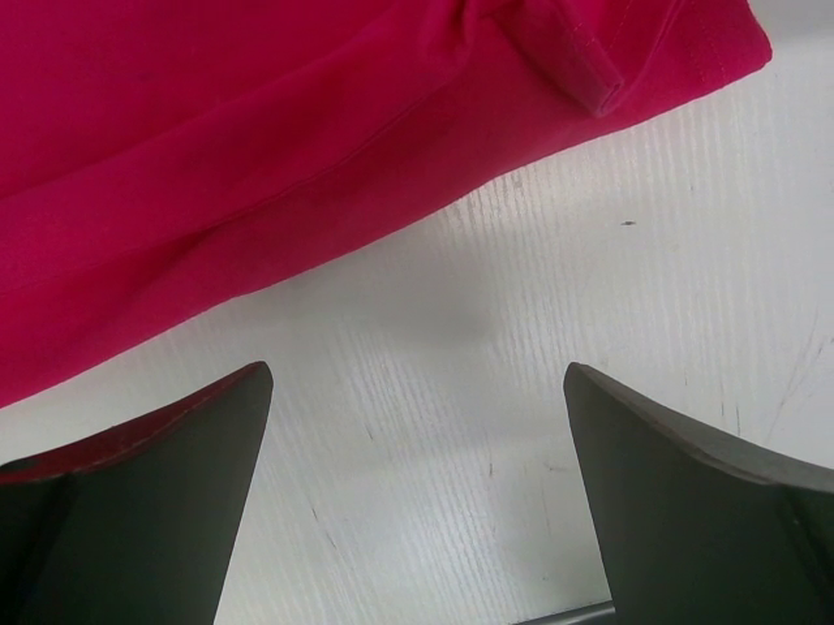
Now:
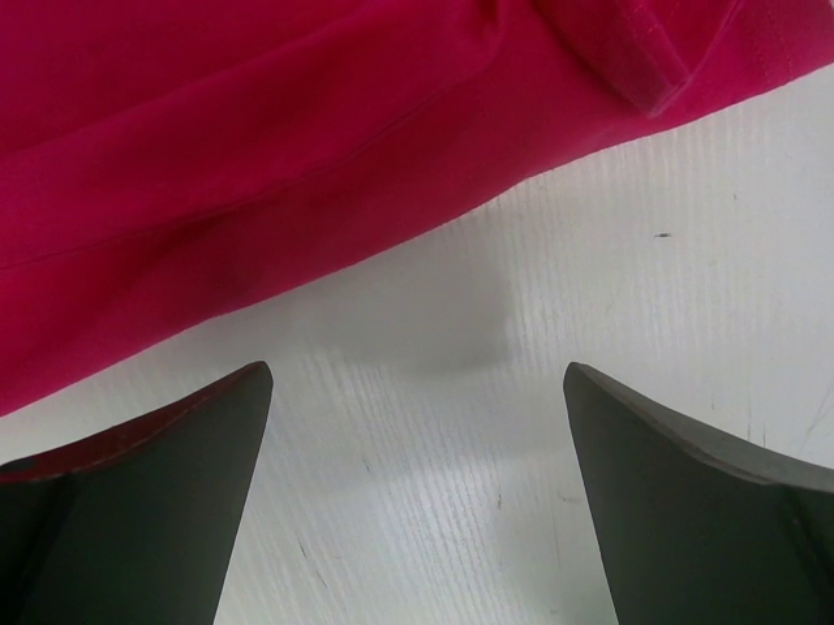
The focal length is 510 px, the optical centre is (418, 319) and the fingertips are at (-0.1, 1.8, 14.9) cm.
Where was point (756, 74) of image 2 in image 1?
[695, 79]
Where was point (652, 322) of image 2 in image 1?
[623, 302]
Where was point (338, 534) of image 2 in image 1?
[345, 498]
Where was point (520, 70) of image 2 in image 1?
[489, 81]
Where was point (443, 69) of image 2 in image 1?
[422, 83]
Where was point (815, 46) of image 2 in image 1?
[743, 54]
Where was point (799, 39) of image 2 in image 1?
[729, 49]
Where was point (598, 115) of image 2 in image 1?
[559, 117]
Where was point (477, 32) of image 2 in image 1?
[448, 51]
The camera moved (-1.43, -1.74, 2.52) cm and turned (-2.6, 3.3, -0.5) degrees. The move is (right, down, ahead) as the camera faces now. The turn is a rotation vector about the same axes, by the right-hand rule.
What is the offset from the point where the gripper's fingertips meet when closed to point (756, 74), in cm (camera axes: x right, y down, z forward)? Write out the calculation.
Match in image 1: (695, 79)
Lens distortion: small
Corrected for the turn = (695, 79) rotated by (2.6, -3.3, 0.5) degrees = (666, 60)
Shift in x = 666 - 756 = -90 px
Pixels from centre = 666 - 418 = 248 px
Depth = (focal length * move right - pixels from centre * move ahead) / shift = (510 * (-1.43) - 248 * 2.52) / (-90) = (-729.3 - 624.96) / (-90) = -1354.26 / (-90) = 15.0 cm
Right of the camera ~ 10.1 cm
Down from the camera ~ -7.3 cm
From the fingertips = (right, down, depth) - fingertips = (10.1, -7.3, 15.0) - (-0.1, 1.8, 14.9) = (10.2, -9.1, 0.1) cm
Between the fingers? no
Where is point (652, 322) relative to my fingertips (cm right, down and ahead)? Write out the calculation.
Match in image 1: (623, 302)
Lens distortion: small
Corrected for the turn = (623, 302) rotated by (2.6, -3.3, 0.5) degrees = (590, 281)
Shift in x = 590 - 652 = -62 px
Pixels from centre = 590 - 418 = 172 px
Depth = (focal length * move right - pixels from centre * move ahead) / shift = (510 * (-1.43) - 172 * 2.52) / (-62) = (-729.3 - 433.44) / (-62) = -1162.74 / (-62) = 18.8 cm
Right of the camera = (x - centre x) * depth / focal length = (652 - 418) * 18.8 / 510 = 8.6 cm
Down from the camera = (y - centre y) * depth / focal length = (322 - 319) * 18.8 / 510 = 0.1 cm
From the fingertips = (right, down, depth) - fingertips = (8.6, 0.1, 18.8) - (-0.1, 1.8, 14.9) = (8.7, -1.7, 3.9) cm
Between the fingers? no
